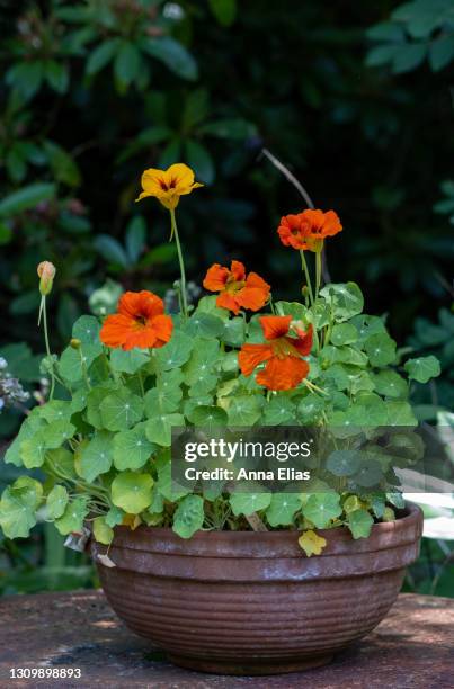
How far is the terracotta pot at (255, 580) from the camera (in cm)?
206.2
